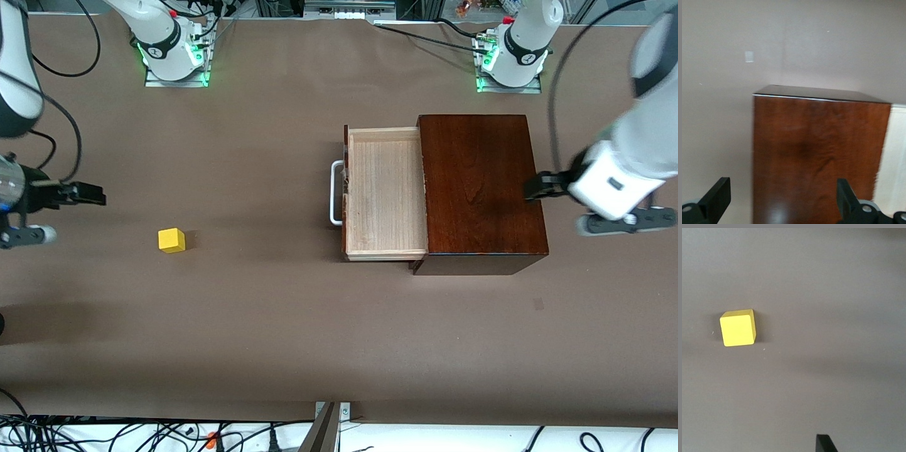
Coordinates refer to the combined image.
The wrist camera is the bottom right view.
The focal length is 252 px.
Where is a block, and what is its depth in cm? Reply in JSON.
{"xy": [738, 328], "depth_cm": 40.4}
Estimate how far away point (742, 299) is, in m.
0.436
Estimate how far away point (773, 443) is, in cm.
54.1
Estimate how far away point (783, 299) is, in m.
0.431
